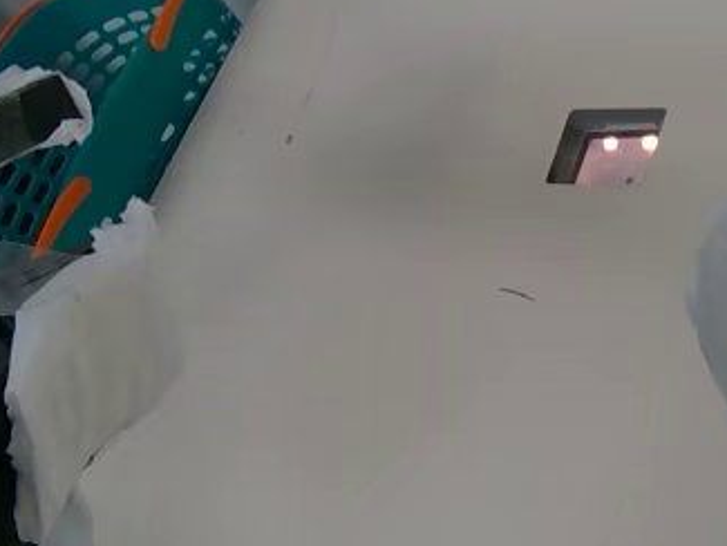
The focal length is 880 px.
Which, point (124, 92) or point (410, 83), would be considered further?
point (124, 92)

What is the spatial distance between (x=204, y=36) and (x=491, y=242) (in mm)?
380

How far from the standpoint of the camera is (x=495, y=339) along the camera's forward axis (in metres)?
0.47

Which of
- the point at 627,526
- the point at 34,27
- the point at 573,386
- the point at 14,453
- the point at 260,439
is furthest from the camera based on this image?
the point at 34,27

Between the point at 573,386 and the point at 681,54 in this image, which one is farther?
the point at 681,54

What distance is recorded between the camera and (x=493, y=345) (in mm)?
473

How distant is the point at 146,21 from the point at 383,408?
1.804 feet

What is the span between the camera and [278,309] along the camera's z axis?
590 millimetres

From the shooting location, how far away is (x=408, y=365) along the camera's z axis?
0.50m

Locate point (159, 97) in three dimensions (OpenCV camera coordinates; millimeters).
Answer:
(-161, -141, 732)

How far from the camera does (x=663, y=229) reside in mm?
441

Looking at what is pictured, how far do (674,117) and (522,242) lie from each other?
110mm

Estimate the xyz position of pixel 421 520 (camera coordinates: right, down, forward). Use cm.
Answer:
(3.1, 12.7, 45.3)

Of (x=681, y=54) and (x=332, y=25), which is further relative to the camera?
(x=332, y=25)

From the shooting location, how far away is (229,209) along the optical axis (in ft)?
2.21

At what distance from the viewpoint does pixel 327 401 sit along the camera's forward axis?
1.734 feet

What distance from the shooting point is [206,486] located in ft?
1.83

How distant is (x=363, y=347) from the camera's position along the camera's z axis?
1.741ft

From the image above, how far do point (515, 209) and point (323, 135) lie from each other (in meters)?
0.19

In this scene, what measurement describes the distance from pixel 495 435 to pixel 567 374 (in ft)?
0.16

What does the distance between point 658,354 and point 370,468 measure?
0.17 meters

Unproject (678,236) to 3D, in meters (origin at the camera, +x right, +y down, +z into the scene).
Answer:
(0.162, -0.019, 0.434)

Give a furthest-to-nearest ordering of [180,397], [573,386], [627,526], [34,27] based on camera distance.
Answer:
[34,27]
[180,397]
[573,386]
[627,526]
